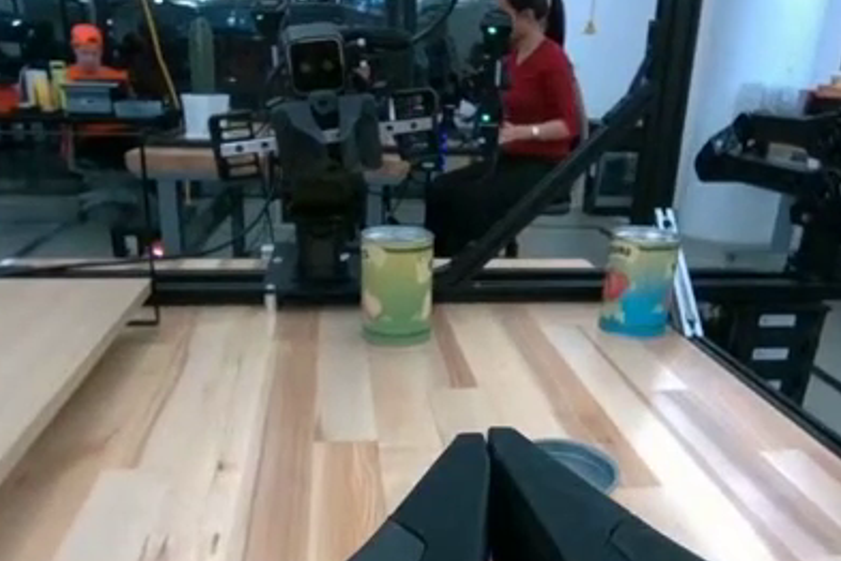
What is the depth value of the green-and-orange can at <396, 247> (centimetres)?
Roughly 62.0 centimetres.
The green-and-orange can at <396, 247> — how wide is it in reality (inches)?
Roughly 2.5 inches.
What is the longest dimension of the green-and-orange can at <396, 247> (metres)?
Roughly 0.107 metres.
